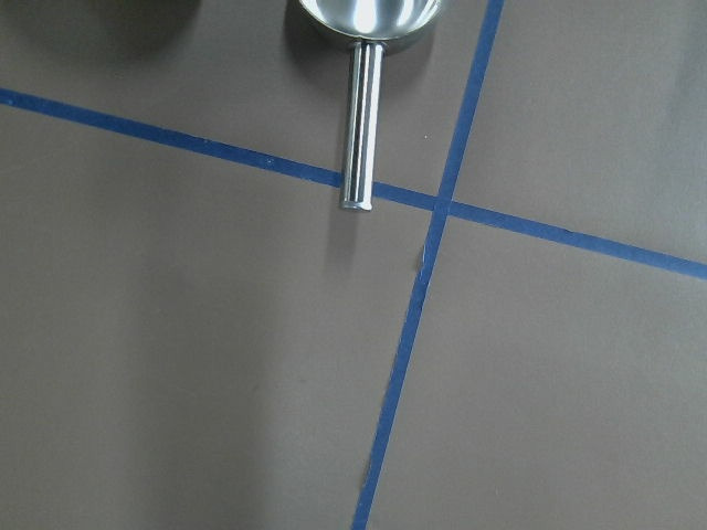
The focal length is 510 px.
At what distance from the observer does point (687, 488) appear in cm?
36.6

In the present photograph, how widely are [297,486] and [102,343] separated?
164 mm

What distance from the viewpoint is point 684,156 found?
346 millimetres

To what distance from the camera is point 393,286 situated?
34.6cm

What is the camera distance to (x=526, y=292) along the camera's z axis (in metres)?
0.35

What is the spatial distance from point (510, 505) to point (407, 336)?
143 mm

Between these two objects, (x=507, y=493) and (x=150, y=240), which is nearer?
(x=150, y=240)

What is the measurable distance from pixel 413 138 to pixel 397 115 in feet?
0.06

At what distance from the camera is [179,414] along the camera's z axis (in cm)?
34.7

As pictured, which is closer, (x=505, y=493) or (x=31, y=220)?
(x=31, y=220)

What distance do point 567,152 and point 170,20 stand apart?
10.74 inches

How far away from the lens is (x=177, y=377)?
0.34 meters

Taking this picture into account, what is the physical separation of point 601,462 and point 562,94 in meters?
0.26

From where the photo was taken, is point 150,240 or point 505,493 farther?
point 505,493

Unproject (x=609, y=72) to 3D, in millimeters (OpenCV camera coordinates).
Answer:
(169, -127, 339)

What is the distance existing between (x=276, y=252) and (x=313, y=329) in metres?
0.06

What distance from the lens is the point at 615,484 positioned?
1.192ft

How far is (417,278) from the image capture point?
34.6 centimetres

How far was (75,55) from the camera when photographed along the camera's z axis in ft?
1.07

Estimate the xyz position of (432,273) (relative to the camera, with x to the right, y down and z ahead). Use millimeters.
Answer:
(53, 7, 346)

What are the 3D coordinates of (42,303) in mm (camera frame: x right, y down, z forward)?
(-206, 26, 337)
